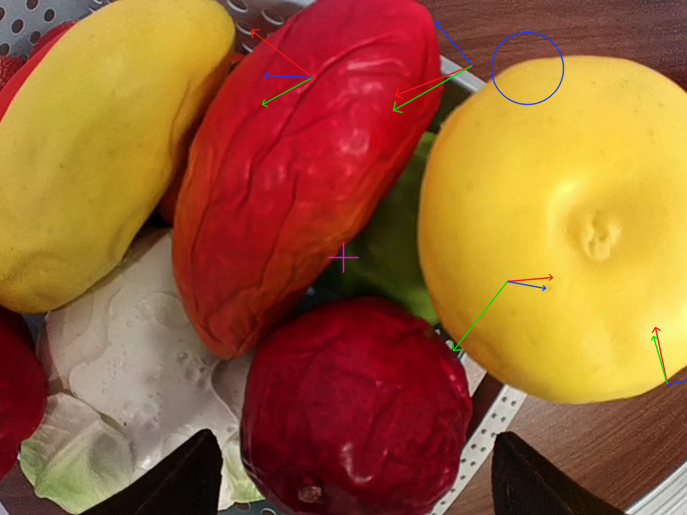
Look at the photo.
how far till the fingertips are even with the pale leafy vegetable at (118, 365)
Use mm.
15 mm
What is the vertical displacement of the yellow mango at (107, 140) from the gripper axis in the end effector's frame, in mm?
86 mm up
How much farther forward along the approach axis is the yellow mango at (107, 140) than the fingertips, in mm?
10 mm
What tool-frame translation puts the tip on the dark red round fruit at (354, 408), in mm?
1 mm left, then 26 mm up, then 6 mm back
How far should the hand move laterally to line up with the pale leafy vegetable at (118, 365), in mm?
80 mm left
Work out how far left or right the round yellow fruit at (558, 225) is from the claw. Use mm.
28 mm right
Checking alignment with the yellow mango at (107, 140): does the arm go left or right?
left
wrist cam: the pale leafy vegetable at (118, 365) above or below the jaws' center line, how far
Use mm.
15 mm up
